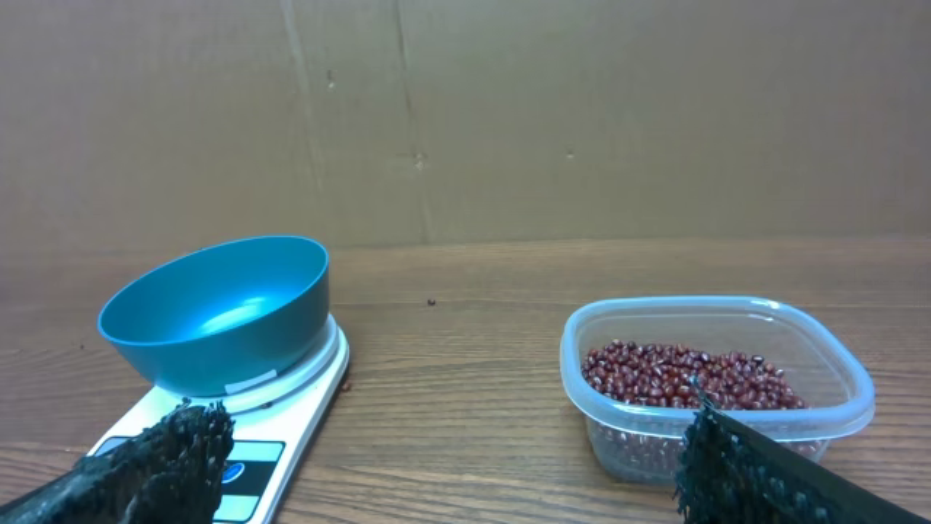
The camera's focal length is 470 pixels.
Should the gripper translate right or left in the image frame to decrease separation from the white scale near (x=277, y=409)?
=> left
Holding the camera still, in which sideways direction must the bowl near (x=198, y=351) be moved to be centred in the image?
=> right
